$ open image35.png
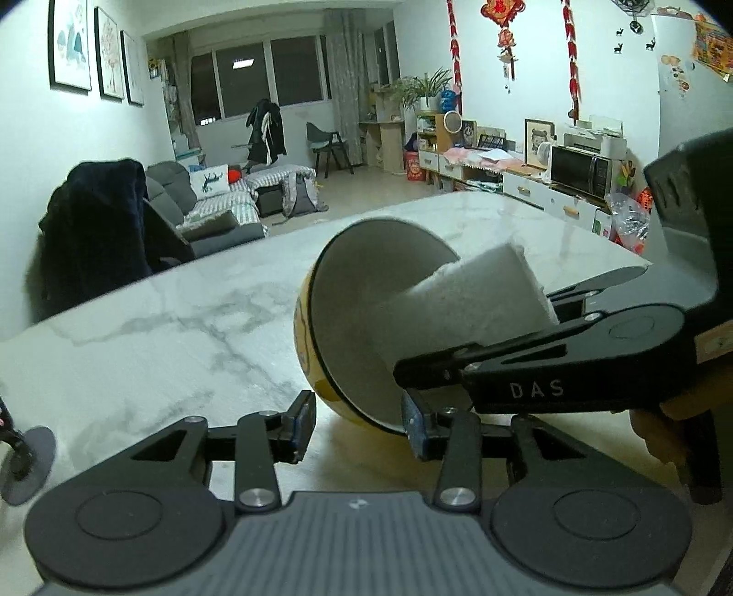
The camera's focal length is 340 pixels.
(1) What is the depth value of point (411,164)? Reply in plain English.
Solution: Around 3.60 meters.
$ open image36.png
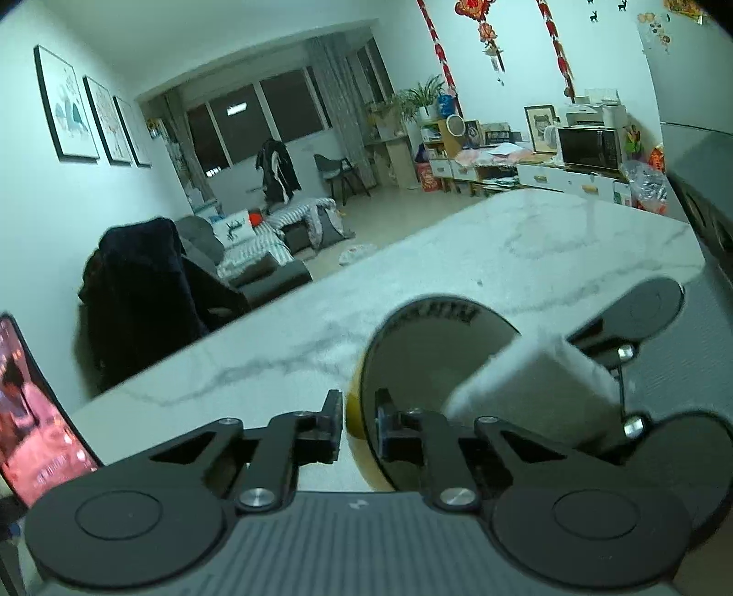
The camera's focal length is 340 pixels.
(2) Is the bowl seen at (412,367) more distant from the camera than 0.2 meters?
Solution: no
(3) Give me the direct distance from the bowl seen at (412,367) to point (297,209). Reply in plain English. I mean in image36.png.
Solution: 3.28 meters
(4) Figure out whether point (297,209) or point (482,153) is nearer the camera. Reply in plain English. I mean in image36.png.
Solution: Point (482,153) is closer to the camera.
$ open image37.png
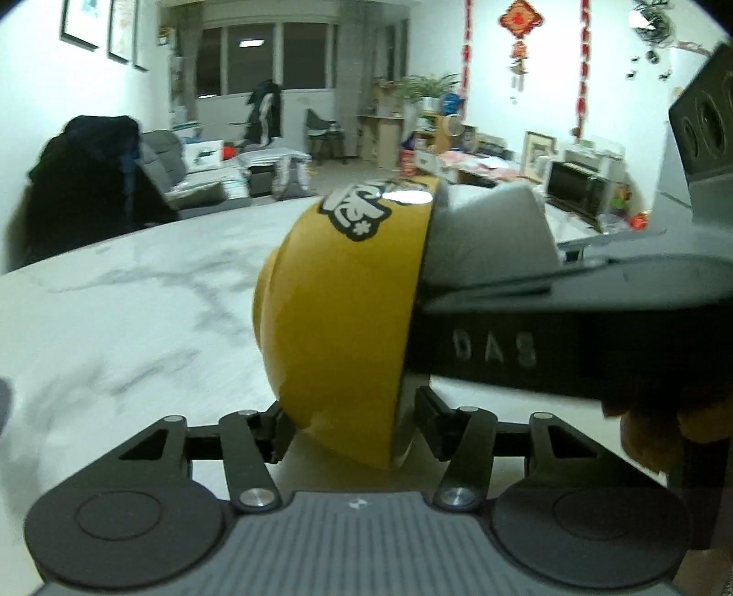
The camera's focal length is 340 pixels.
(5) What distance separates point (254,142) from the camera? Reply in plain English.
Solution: 3.27 meters.
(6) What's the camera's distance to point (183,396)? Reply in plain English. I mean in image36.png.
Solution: 0.36 meters, roughly.
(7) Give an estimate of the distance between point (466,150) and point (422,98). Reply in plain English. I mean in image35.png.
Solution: 0.81 meters
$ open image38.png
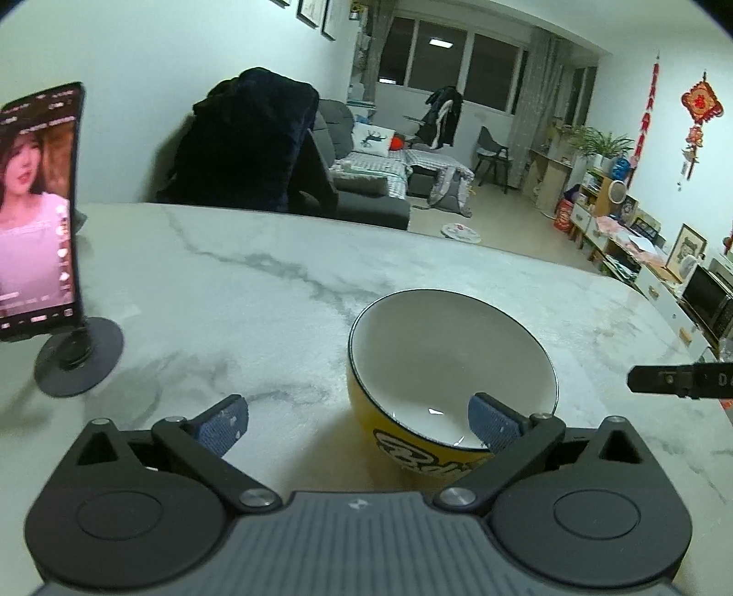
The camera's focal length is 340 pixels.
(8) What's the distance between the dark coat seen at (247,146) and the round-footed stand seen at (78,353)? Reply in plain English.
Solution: That's roughly 0.84 meters.
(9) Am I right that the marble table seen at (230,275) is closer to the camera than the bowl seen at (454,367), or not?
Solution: no
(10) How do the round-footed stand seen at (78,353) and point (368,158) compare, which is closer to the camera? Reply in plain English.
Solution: The round-footed stand seen at (78,353) is in front.
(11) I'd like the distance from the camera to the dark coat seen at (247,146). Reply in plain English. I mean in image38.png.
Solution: About 0.85 meters from the camera.
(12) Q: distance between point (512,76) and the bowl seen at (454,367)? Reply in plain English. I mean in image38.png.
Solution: It's about 5.03 meters.
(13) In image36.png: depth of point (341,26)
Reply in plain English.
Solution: Depth: 2.93 meters.
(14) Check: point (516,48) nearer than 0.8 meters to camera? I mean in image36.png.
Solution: no
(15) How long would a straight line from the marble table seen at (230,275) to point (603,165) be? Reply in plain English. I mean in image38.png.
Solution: roughly 3.54 meters
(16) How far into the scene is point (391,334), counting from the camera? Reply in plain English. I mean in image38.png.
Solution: 0.20 meters or so.
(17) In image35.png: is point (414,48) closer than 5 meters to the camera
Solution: yes
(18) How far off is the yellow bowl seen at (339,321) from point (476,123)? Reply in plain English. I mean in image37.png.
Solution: Close to 3.46 meters.
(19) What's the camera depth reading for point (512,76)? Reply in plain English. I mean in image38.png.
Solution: Point (512,76) sits about 3.41 meters away.
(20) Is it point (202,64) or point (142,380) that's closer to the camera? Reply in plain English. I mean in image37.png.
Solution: It looks like point (142,380) is nearer.
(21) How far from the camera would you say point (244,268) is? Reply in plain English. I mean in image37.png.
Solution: Roughly 0.29 meters from the viewpoint.
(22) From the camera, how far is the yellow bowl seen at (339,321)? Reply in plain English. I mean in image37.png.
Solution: It's about 0.09 meters away.
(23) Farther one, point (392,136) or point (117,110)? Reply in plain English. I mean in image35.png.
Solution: It would be point (392,136).
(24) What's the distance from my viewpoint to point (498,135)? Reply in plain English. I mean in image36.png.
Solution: It's about 2.60 meters away.
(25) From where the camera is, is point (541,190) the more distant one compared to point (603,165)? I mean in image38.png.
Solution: yes
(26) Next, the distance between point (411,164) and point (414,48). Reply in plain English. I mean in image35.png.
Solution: That's roughly 1.48 meters.
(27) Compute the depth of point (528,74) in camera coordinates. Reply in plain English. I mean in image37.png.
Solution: Approximately 1.99 meters.
